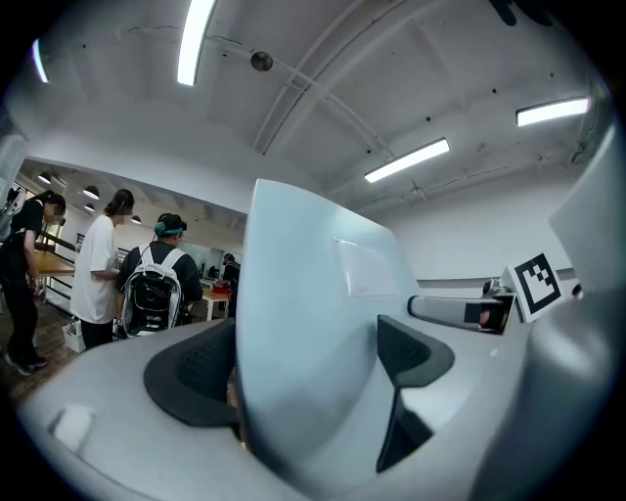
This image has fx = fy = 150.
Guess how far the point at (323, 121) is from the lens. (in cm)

191.4 cm

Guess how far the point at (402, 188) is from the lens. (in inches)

112.2 in

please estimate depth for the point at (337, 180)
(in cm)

309.4 cm

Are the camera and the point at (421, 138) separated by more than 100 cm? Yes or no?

yes

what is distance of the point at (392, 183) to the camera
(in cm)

281.4 cm

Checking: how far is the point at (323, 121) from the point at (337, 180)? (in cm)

134.1 cm

